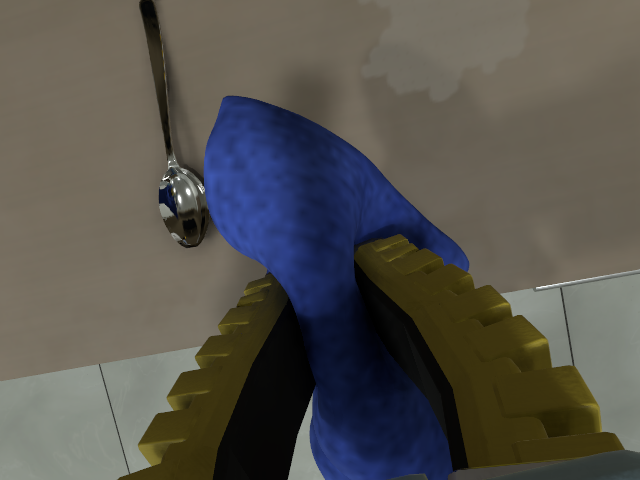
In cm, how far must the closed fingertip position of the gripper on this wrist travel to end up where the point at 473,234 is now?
11.4

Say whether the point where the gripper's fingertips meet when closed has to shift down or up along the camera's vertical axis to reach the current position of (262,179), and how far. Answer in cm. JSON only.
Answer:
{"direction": "up", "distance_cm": 3.6}

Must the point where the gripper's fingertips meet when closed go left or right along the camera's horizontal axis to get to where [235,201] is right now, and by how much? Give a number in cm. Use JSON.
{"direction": "left", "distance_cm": 3.0}

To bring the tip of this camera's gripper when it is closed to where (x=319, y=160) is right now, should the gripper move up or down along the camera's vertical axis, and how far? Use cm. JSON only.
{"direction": "up", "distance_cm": 4.3}

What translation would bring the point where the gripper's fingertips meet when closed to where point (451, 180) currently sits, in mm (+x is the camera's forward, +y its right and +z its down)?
(79, 65, -51)

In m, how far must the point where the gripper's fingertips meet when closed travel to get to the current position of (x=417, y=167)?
0.11

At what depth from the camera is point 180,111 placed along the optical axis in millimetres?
231

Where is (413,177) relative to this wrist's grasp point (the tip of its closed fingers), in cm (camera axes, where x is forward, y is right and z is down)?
(8.1, 4.5, -5.3)

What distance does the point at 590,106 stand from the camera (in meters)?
0.21

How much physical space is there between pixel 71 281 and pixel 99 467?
1189mm

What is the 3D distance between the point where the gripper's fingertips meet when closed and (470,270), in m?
0.11

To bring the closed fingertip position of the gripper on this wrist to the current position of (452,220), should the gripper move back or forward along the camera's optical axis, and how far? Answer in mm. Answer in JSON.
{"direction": "forward", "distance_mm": 81}

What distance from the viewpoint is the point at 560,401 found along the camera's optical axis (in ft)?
0.20

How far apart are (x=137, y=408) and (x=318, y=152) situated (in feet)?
3.98

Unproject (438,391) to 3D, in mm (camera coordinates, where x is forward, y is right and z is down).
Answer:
(74, 21, 27)

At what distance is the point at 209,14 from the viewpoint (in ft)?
0.73

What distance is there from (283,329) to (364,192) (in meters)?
0.05

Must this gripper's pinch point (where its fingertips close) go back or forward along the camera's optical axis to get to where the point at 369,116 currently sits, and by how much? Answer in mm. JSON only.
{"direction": "forward", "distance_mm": 80}

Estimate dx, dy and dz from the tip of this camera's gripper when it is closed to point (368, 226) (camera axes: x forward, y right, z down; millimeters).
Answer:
(1, 11, -23)

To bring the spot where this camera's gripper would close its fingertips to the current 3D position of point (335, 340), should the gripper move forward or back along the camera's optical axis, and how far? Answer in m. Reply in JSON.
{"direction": "back", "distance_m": 0.032}
